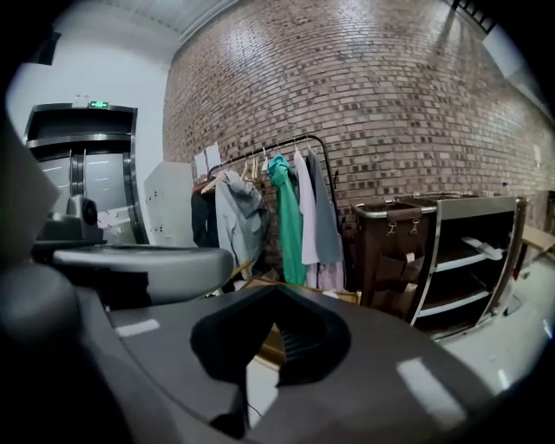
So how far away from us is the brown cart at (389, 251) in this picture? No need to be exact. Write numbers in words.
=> four hundred forty-nine millimetres
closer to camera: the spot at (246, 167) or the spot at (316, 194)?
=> the spot at (316, 194)
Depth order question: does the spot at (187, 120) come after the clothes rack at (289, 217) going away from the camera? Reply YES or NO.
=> YES
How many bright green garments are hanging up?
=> One.
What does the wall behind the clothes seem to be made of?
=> The wall seems to be made of brick.
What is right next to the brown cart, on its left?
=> A rack with clothes hanging on it is to the left of the cart.
